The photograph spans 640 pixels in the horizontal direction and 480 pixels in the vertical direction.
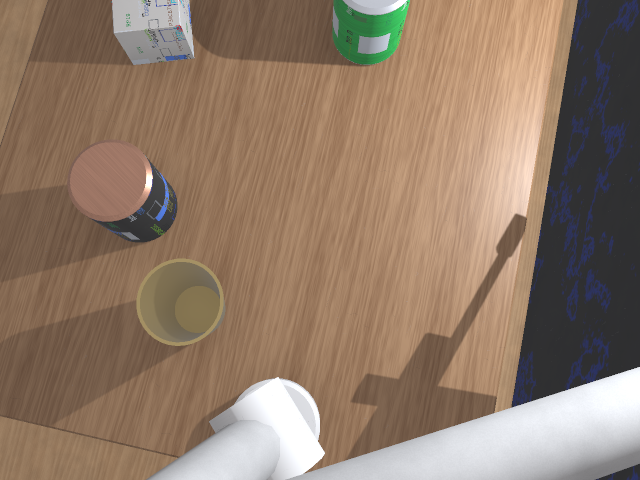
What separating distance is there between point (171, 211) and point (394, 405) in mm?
290

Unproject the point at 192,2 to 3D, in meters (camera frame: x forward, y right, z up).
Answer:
(0.704, -0.140, 0.261)

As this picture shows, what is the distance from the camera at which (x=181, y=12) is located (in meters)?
0.638

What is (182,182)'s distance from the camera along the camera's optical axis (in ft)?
2.188

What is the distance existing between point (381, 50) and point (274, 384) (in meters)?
0.361

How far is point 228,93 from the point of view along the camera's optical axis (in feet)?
2.248

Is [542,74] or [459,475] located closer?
[459,475]

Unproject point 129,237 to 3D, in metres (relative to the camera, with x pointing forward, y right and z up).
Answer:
(0.623, -0.185, 0.002)

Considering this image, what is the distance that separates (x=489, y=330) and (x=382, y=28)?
1.028 feet

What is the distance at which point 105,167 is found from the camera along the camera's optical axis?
0.556 m

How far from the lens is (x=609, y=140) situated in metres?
1.082

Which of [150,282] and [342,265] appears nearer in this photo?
[150,282]

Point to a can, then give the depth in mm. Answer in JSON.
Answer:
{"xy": [122, 191], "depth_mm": 552}

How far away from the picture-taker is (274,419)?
18.95 inches

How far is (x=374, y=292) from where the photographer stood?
2.121 feet

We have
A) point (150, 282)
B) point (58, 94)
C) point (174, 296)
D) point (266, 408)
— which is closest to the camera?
point (266, 408)

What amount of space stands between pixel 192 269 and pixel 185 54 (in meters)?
0.245

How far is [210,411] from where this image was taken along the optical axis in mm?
625
